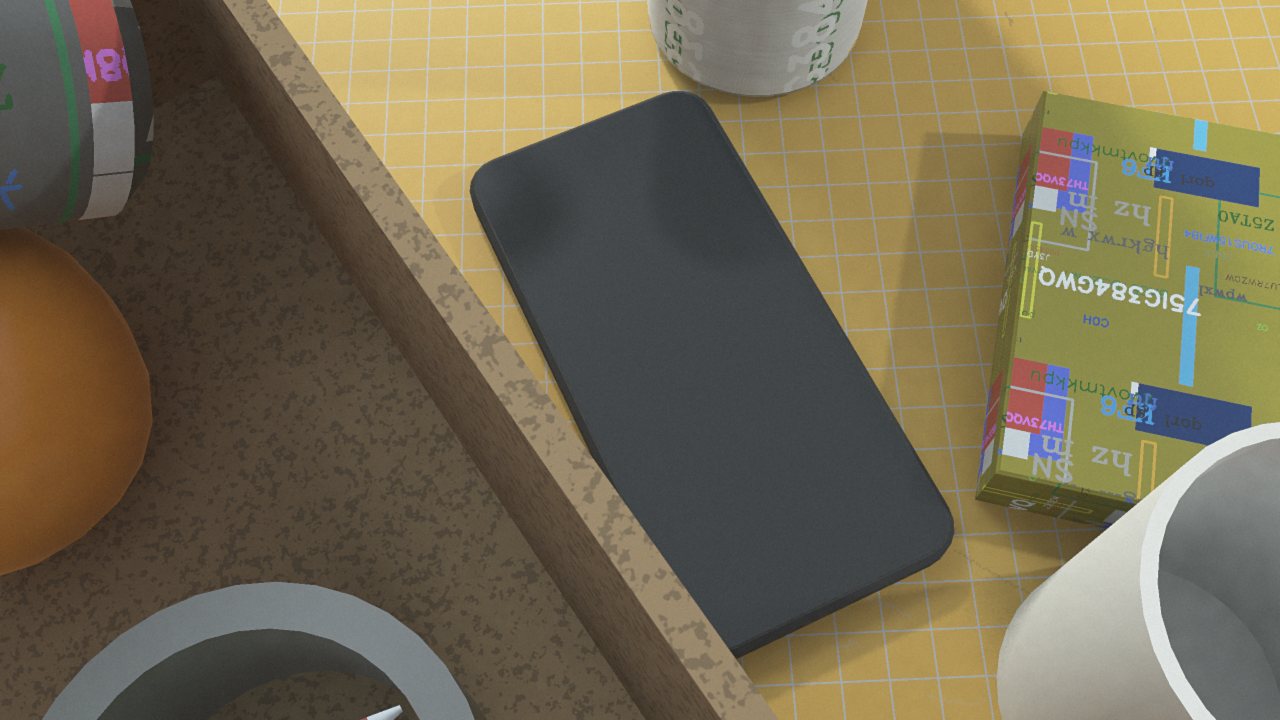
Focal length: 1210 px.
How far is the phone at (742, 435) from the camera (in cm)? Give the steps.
Physical size ≈ 15.5 cm
Edge pixels: (562, 132), (844, 606)
Apparent size = √((844 - 562)² + (606 - 132)²) = 552 px
Distance from the camera = focal length × physical size / apparent size = 1210 × 15.5 / 552 = 34.0 cm
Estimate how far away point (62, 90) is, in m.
0.234
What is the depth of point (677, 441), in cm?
31.1
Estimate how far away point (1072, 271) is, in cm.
31.5
